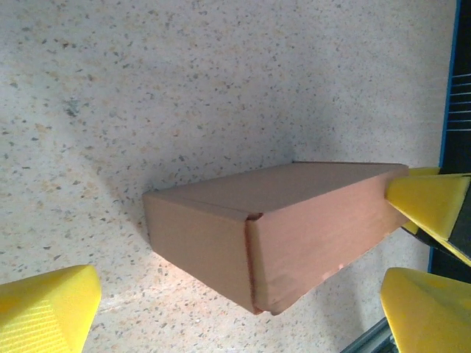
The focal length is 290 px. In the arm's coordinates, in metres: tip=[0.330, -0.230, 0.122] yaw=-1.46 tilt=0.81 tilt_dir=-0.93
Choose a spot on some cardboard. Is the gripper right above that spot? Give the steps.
Cardboard: at (262, 235)
Going straight down, the gripper lands at: (120, 218)
Error right in the picture ≈ 0.018 m
Error up in the picture ≈ 0.009 m, after correcting for the viewing angle (in raw pixels, the point is below the landing spot)
Picture right, in the arm's axes = (cos(yaw), sin(yaw)) = (cos(-1.46), sin(-1.46)) = (0.111, -0.994)
Picture up, in the arm's axes = (-sin(yaw), cos(yaw)) = (0.994, 0.111)
Move = error right × picture right + error up × picture up = 0.018 × (0.111, -0.994) + 0.009 × (0.994, 0.111) = (0.011, -0.017) m
Target = tip + move = (0.330, -0.230) + (0.011, -0.017) = (0.341, -0.247) m
Distance to move = √(0.011² + (-0.017)²) = 0.02025 m
Lined up (within 0.02 m)? 0.02025 ≥ 0.02, so no
